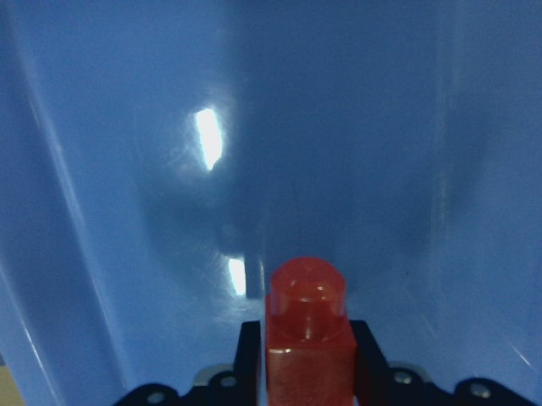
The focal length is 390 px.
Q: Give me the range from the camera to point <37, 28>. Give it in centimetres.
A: About 12.8 centimetres
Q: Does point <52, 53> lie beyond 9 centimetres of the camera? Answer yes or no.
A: Yes
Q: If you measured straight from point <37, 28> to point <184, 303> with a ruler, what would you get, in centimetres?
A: About 11.5 centimetres
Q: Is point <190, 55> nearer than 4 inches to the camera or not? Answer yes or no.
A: No
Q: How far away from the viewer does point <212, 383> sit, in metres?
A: About 0.114 metres
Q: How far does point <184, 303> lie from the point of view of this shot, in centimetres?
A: About 16.9 centimetres
